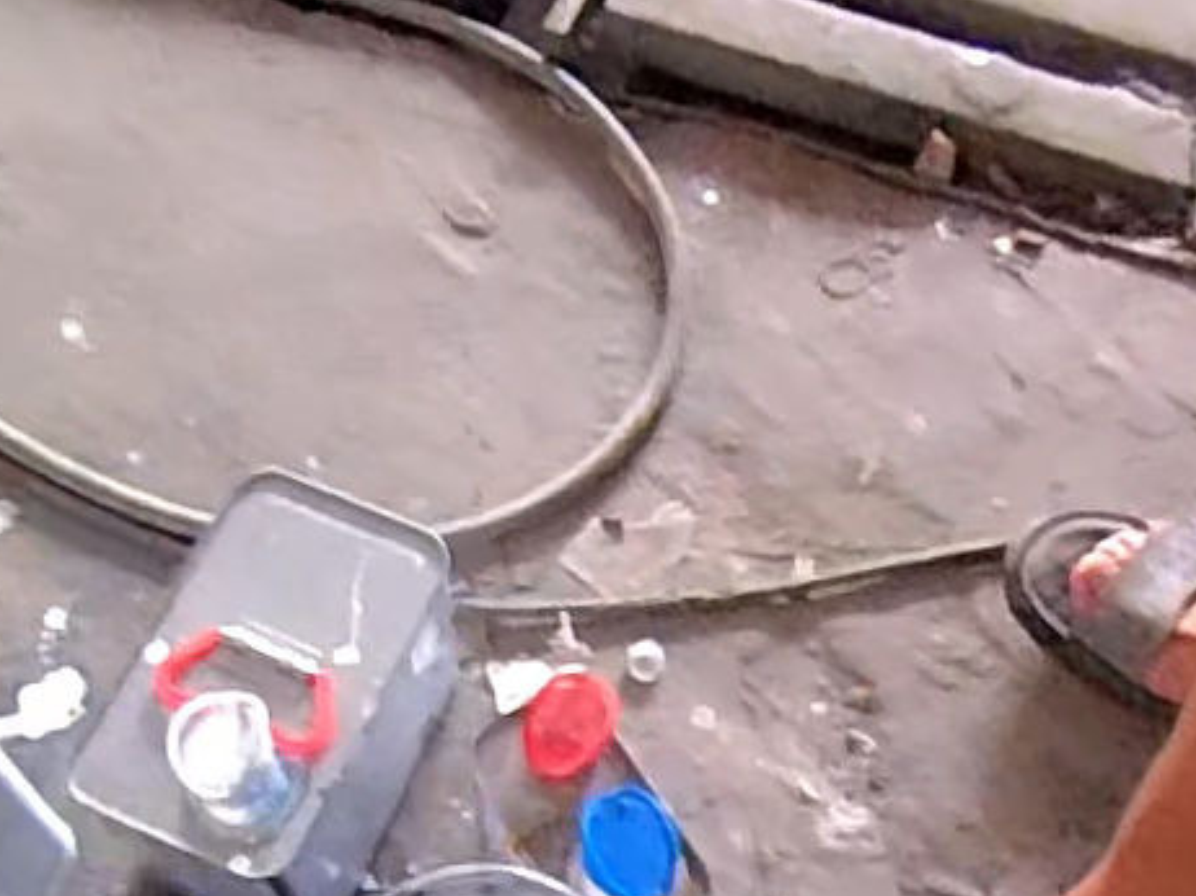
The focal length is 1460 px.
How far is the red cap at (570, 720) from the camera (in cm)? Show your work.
Edges: (570, 669), (570, 783)
Actual size: about 4.6 cm
Apparent size = 783 - 669 = 114 px
Depth = focal length * actual size / apparent size = 1460 * 4.6 / 114 = 58.9 cm
